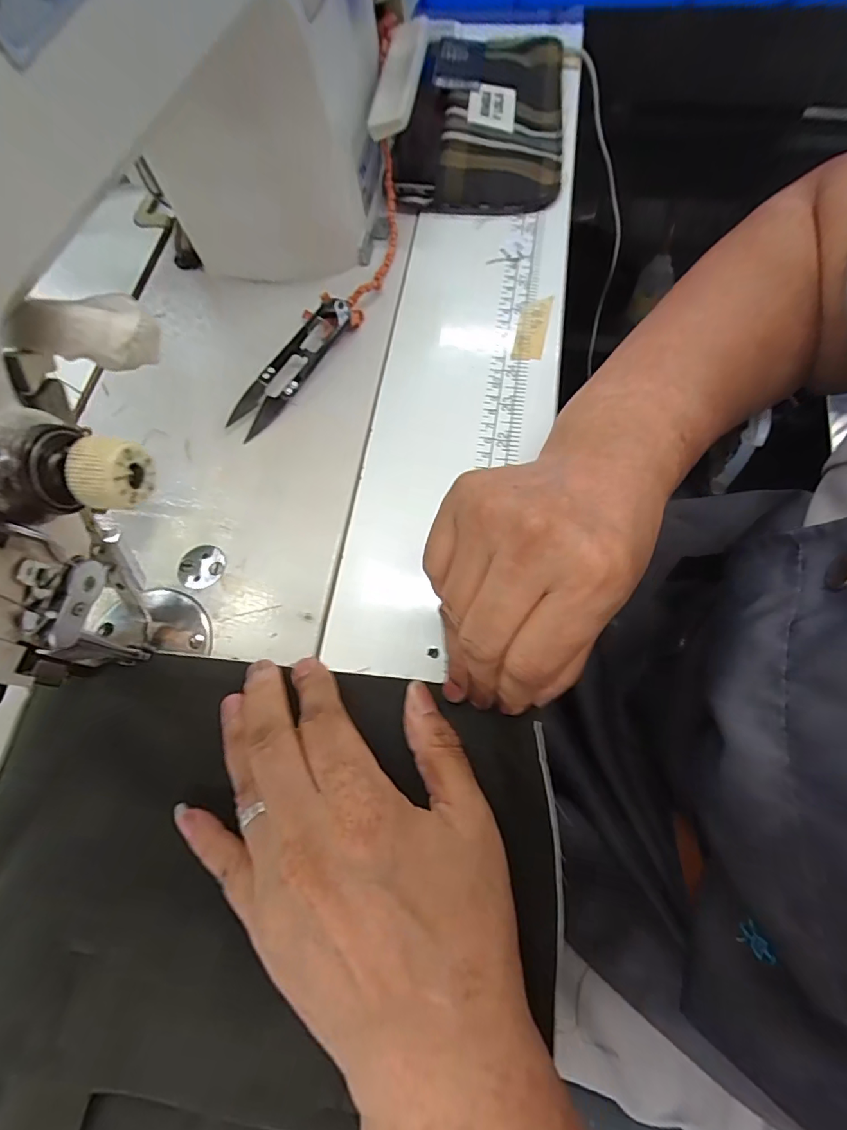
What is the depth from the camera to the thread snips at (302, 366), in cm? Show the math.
Edges: (351, 310), (244, 439)
Physical span across the view ≈ 10.1 cm
Span in the image = √((351 - 244)² + (439 - 310)²) = 168 px
Focal length ≈ 490 px
Depth = focal length · physical span / span in the image = 490 · 10.1 / 168 = 29.5 cm
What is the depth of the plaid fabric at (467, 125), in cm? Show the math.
Edges: (477, 40), (477, 215)
Physical span across the view ≈ 13.5 cm
Span in the image = 215 - 40 = 175 px
Depth = focal length · physical span / span in the image = 490 · 13.5 / 175 = 37.8 cm
